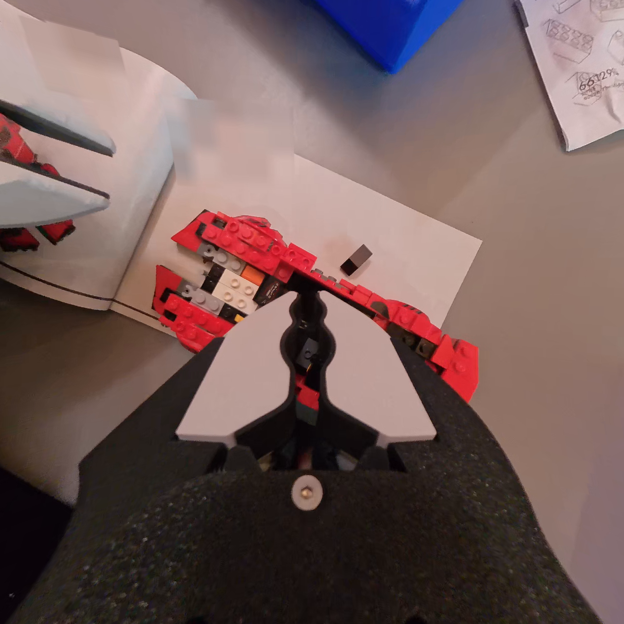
- viewer distance to the part-built red Lego car at (236, 263): 14 centimeters
- the white instruction booklet at (405, 243) depth estimate: 16 centimeters
- depth of the paper sheet at (580, 67): 15 centimeters
- lens-to-spot at (287, 373) distance: 8 centimeters
- the loose black brick at (356, 259) z-depth: 15 centimeters
- farther target (the spot at (450, 468), the spot at (380, 330)): the spot at (380, 330)
- the spot at (595, 70) camera range: 15 centimeters
- the spot at (165, 309) distance to camera: 14 centimeters
